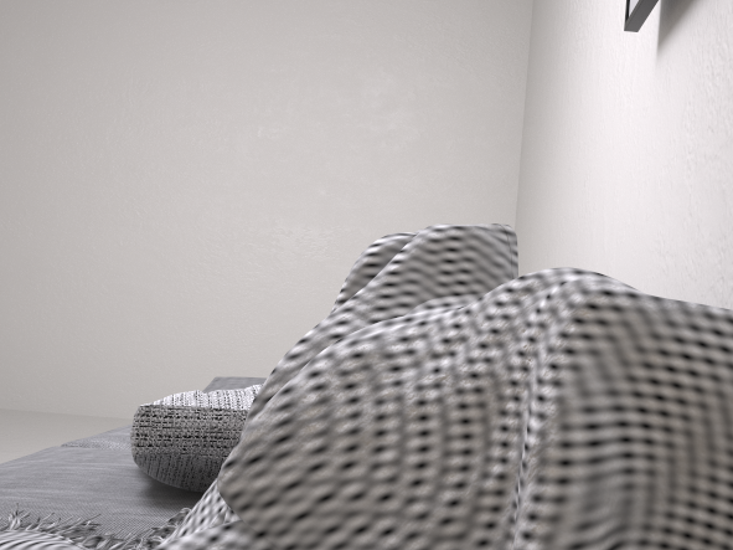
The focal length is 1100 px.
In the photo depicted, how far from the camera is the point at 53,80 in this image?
7.25 metres

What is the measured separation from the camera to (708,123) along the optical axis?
1640 mm

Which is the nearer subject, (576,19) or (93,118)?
(576,19)

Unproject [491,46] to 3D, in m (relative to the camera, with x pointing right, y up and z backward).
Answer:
(0.81, 1.47, -7.05)

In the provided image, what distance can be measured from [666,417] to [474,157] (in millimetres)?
6346

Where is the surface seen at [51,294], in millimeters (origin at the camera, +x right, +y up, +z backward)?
(-1985, -127, -7183)

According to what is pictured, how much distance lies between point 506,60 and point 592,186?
415cm

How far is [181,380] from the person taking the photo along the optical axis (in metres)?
7.10

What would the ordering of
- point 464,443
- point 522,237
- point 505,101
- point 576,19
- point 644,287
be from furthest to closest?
point 505,101, point 522,237, point 576,19, point 644,287, point 464,443

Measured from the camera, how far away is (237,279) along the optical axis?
7.10 metres

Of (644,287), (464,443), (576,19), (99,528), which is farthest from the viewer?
(576,19)

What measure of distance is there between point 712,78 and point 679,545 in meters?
1.06

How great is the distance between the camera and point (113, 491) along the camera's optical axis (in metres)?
1.58

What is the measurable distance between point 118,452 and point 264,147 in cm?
516

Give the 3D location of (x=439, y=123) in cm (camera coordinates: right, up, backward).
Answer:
(47, 97, -705)

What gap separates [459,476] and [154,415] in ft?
2.61

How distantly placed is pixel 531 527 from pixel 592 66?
2780mm

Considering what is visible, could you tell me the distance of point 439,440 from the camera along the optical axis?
82 cm

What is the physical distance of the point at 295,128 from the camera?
712 cm

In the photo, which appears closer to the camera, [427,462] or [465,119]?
[427,462]

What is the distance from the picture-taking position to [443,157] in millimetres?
7040

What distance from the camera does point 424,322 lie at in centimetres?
92
